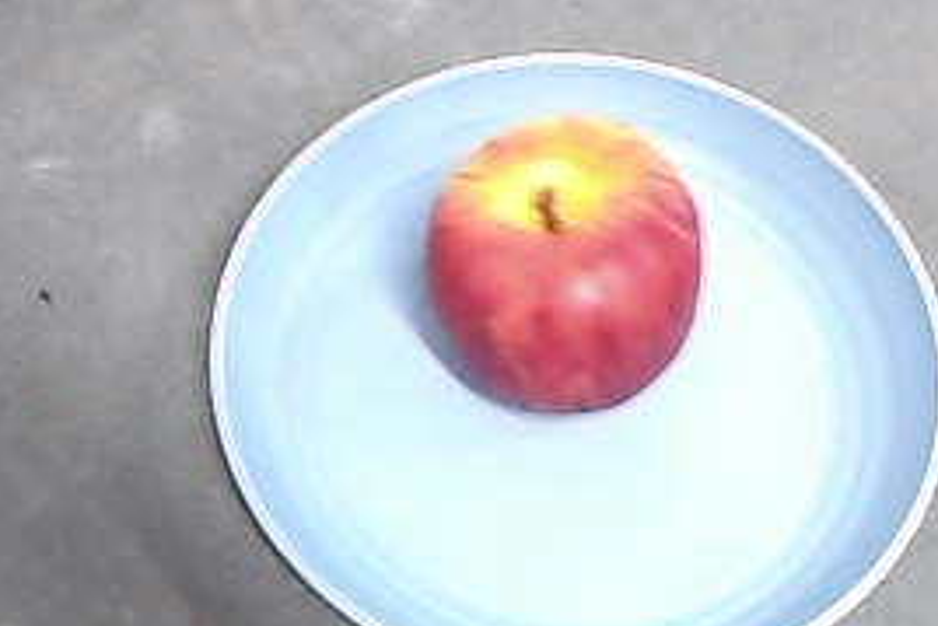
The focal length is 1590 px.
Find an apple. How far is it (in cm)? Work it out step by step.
Position in the image: (568, 257)
Edge pixels: (563, 117), (563, 410)
Size in the image = 410 − 117 = 293 px
Actual size ≈ 8.2 cm
Distance from the camera = focal length × actual size ÷ size in the image = 1590 × 8.2 ÷ 293 = 44.5 cm
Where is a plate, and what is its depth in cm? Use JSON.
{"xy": [768, 484], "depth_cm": 43.4}
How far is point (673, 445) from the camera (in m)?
0.437
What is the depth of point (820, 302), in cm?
45.4
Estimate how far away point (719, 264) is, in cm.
46.2
